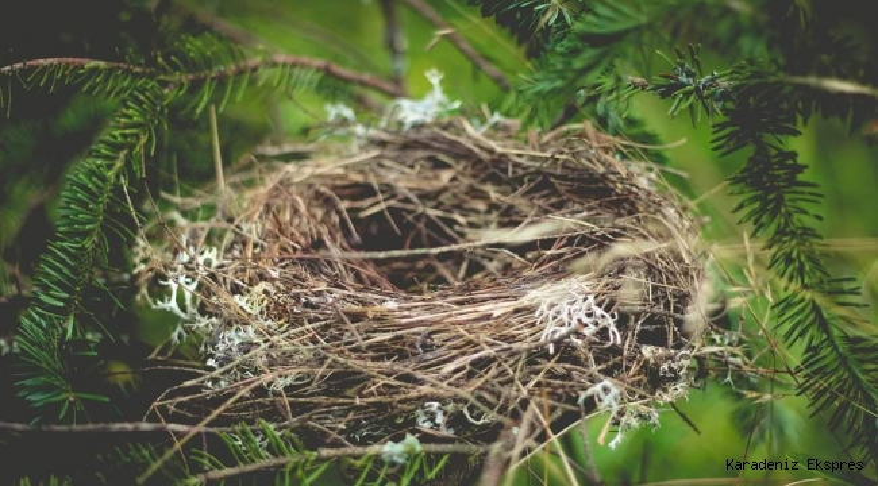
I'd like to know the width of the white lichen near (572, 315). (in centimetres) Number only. 2.2
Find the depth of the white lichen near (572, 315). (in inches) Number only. 8.0
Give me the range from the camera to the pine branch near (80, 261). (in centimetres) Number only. 21.6
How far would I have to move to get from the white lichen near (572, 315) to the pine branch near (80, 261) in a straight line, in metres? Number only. 0.118
